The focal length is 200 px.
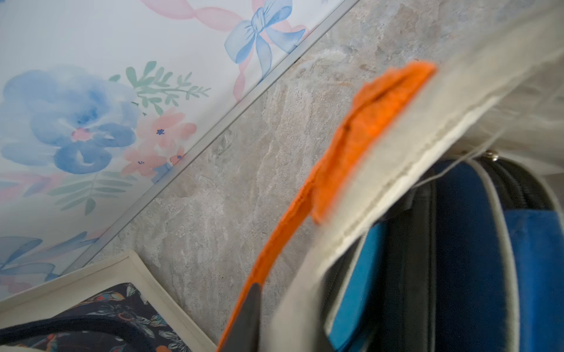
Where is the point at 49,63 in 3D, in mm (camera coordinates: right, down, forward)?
(-239, -114, 206)

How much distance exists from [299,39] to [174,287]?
0.483m

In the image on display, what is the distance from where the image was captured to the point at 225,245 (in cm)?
32.4

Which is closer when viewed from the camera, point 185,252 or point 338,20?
point 185,252

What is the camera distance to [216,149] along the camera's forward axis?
0.369 meters

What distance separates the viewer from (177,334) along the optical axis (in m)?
0.281

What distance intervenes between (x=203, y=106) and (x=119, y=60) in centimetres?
12.8

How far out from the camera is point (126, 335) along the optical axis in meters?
0.211

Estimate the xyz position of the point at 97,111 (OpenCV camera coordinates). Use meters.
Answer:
(-0.237, -0.085, 0.260)

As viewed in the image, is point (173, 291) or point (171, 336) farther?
point (173, 291)

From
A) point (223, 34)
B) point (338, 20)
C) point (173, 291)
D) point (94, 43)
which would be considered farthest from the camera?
point (338, 20)

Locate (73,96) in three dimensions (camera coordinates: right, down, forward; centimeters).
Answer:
(-24.3, -9.3, 23.4)

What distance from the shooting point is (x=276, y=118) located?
354 mm

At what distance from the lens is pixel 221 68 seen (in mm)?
327

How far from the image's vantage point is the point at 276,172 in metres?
0.331

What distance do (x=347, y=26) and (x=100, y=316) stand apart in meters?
0.538

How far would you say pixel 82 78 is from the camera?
0.229 metres

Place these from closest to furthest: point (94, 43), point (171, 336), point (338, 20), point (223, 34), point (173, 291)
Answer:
point (94, 43), point (171, 336), point (223, 34), point (173, 291), point (338, 20)

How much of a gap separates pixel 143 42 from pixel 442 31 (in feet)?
1.450

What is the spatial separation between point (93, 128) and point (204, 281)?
0.862ft

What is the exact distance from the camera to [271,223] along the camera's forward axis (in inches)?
12.35

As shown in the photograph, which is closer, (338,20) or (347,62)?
(347,62)

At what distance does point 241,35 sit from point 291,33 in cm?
10.7
